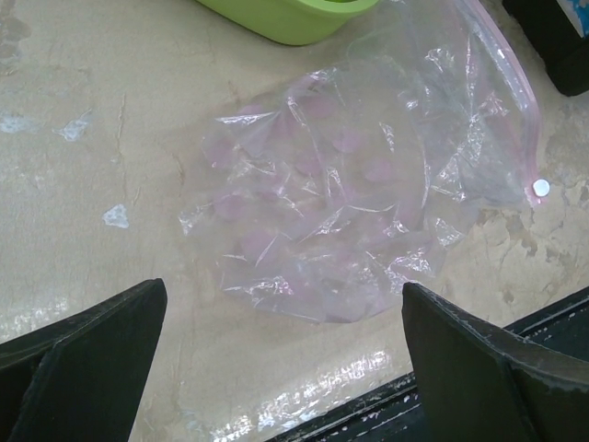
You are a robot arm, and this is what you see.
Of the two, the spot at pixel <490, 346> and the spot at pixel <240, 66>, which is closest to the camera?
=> The spot at pixel <490, 346>
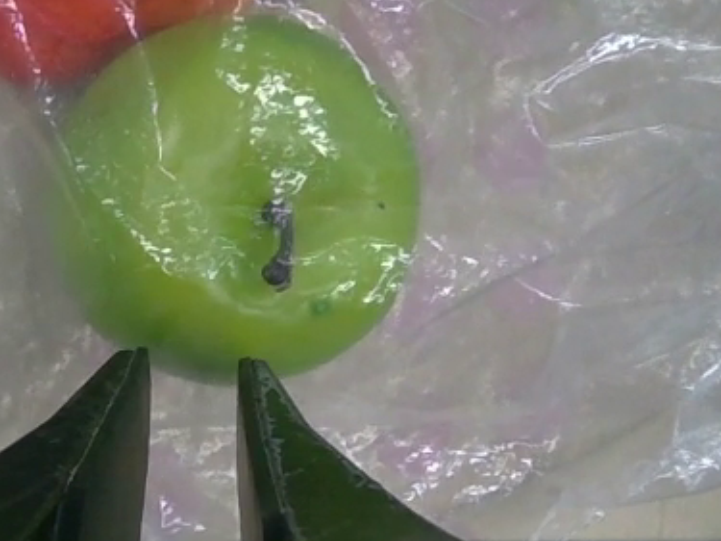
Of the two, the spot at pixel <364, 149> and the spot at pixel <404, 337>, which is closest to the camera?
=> The spot at pixel <364, 149>
